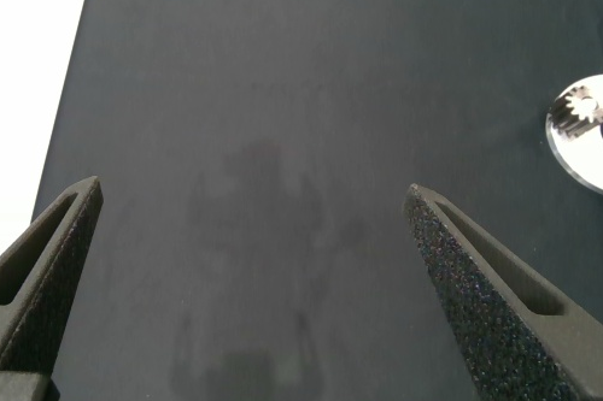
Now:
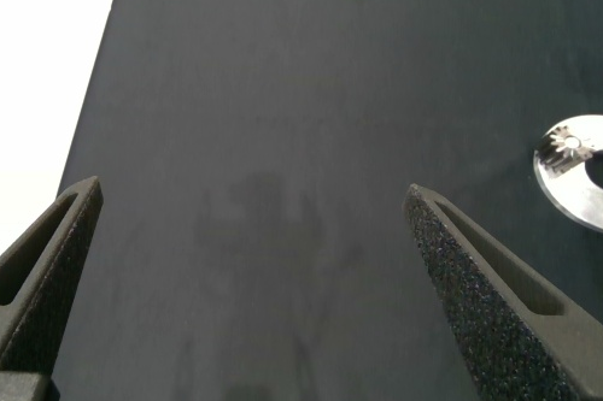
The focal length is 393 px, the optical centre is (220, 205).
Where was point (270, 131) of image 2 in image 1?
[267, 99]
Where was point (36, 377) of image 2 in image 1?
on the gripper
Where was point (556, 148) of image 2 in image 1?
[571, 111]
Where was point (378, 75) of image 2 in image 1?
[381, 36]
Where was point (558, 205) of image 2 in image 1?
[571, 171]
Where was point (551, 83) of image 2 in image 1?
[567, 40]
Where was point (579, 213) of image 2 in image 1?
[592, 179]
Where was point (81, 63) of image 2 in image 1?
[63, 29]
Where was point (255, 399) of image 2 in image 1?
[255, 378]
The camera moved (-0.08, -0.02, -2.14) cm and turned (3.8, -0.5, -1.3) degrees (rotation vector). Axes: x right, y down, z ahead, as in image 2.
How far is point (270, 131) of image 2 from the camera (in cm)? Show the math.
In image 1: (267, 99)
Lens distortion: small
With the camera's turn undone = (267, 99) rotated by (-3.8, 0.5, 1.3) degrees = (272, 128)
Disparity in y = 128 - 131 = -3 px, too small to triangulate
Depth: about 46.0 cm
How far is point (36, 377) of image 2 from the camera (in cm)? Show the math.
In image 1: it moves with the camera, so can't triangulate
Depth: about 6.5 cm
